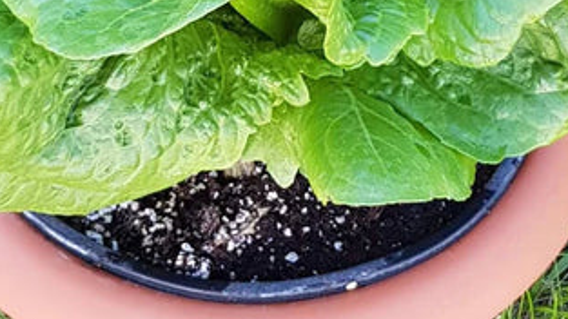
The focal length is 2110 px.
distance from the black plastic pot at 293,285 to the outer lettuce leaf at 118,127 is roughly 133 mm
